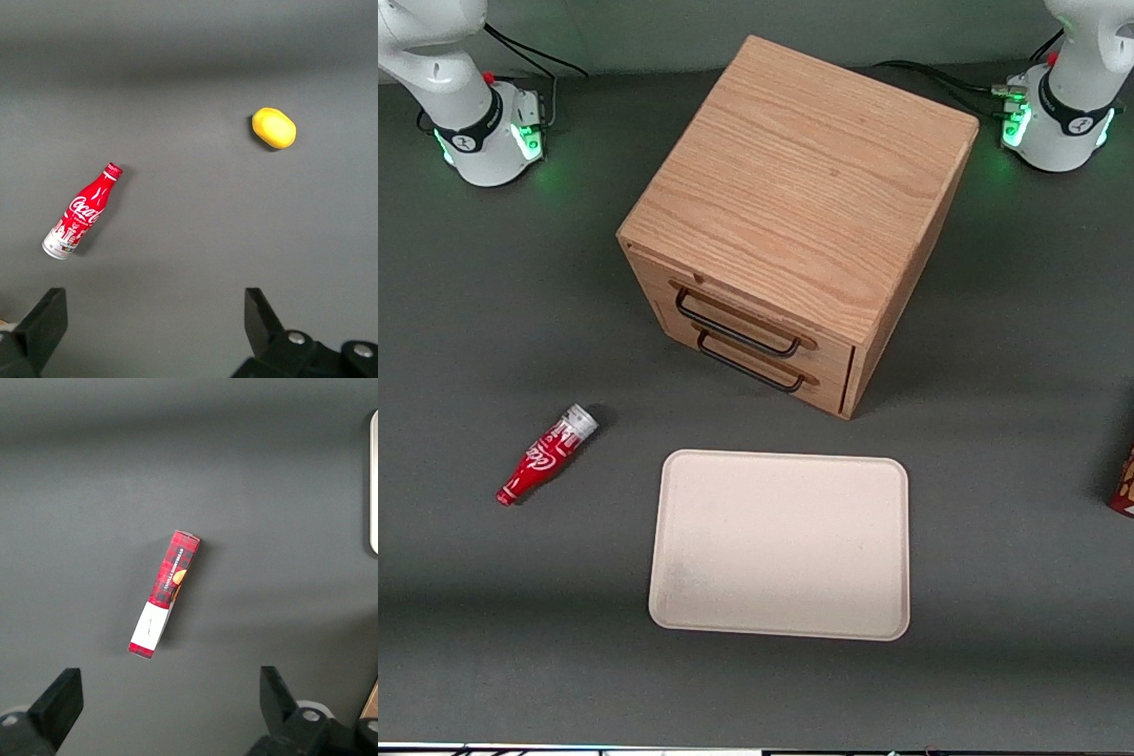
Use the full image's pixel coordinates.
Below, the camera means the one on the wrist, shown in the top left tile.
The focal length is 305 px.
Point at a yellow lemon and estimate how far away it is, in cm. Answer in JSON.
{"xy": [274, 128], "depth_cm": 51.1}
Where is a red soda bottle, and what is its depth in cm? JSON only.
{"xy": [83, 209], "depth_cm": 51.7}
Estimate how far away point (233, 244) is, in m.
0.58
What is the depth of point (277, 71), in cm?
54.1
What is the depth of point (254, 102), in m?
0.55
